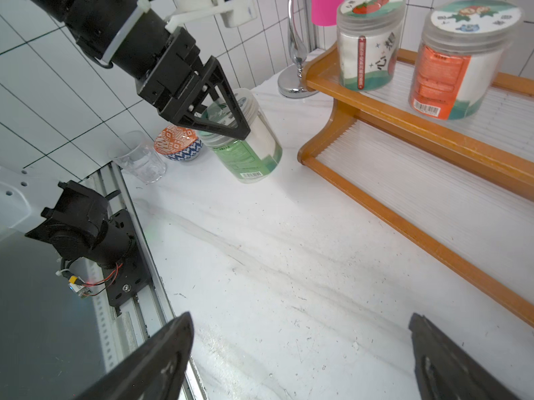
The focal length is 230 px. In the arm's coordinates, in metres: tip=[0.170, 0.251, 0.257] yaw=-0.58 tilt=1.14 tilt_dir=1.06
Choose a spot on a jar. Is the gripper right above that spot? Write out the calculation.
Jar: pixel (251, 156)
Where the gripper would land: (328, 371)
Error right in the picture ≈ -0.077 m
Error up in the picture ≈ 0.202 m
Picture right, in the arm's axes = (cos(yaw), sin(yaw)) = (cos(-0.58), sin(-0.58)) = (0.836, -0.548)
Picture up, in the arm's axes = (-sin(yaw), cos(yaw)) = (0.548, 0.836)
Move = error right × picture right + error up × picture up = -0.077 × (0.836, -0.548) + 0.202 × (0.548, 0.836) = (0.046, 0.211) m
Target = tip + move = (0.170, 0.251) + (0.046, 0.211) = (0.216, 0.462) m
Length of the move = √(0.046² + 0.211²) = 0.216 m
Lined up (within 0.02 m)? 0.216 ≥ 0.02, so no
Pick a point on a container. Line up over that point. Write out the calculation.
Container: pixel (468, 29)
Where the gripper would land: (328, 371)
Error right in the picture ≈ 0.157 m
Error up in the picture ≈ 0.227 m
Picture right, in the arm's axes = (cos(yaw), sin(yaw)) = (cos(-0.58), sin(-0.58)) = (0.836, -0.548)
Picture up, in the arm's axes = (-sin(yaw), cos(yaw)) = (0.548, 0.836)
Move = error right × picture right + error up × picture up = 0.157 × (0.836, -0.548) + 0.227 × (0.548, 0.836) = (0.256, 0.104) m
Target = tip + move = (0.170, 0.251) + (0.256, 0.104) = (0.426, 0.355) m
Length of the move = √(0.256² + 0.104²) = 0.276 m
Lined up before the move (within 0.02 m)? 0.276 ≥ 0.02, so no
